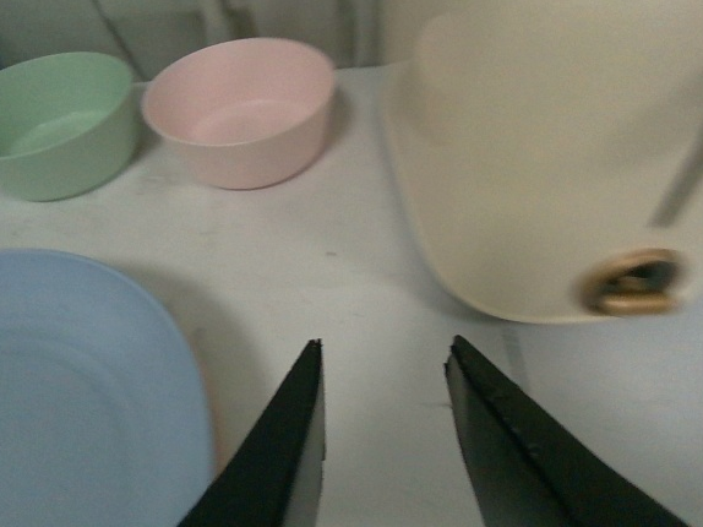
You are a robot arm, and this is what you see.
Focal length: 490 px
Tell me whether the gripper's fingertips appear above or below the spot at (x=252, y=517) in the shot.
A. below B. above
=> B.
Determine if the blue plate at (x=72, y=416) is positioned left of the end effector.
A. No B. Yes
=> B.
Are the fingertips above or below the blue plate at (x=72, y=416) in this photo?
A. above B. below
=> A.
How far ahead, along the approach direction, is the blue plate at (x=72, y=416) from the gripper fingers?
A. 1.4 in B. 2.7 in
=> B.
